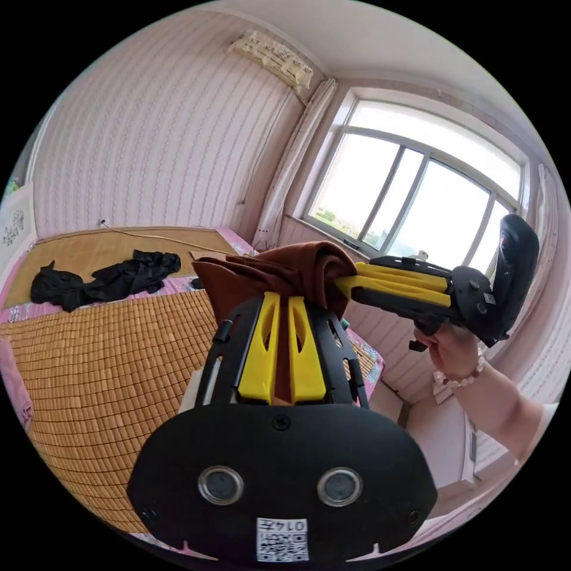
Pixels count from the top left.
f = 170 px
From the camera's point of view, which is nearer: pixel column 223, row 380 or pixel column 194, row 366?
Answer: pixel column 223, row 380
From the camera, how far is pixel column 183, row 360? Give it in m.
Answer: approx. 0.510m
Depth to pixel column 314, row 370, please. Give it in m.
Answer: approx. 0.069m
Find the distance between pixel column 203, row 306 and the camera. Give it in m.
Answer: approx. 0.776m
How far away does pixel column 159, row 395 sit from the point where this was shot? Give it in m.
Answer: approx. 0.369m
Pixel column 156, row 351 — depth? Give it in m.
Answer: approx. 0.481m
